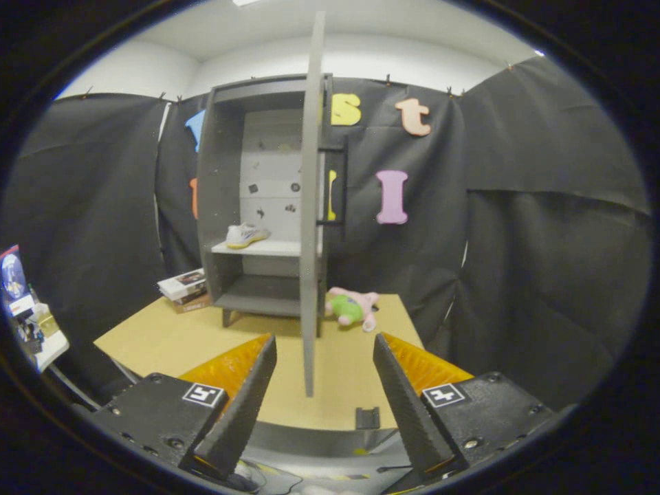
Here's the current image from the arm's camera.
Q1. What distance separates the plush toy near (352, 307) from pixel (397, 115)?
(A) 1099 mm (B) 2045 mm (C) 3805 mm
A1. (A) 1099 mm

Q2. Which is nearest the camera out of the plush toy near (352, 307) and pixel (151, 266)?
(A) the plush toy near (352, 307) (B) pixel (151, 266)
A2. (A) the plush toy near (352, 307)

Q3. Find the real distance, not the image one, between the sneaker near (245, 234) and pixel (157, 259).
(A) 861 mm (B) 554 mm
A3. (A) 861 mm

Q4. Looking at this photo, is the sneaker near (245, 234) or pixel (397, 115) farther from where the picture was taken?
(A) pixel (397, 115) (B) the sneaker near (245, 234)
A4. (A) pixel (397, 115)

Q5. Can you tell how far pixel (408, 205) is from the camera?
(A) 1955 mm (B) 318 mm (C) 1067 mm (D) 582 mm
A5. (C) 1067 mm

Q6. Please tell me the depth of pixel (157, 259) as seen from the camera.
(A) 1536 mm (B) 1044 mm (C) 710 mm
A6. (B) 1044 mm

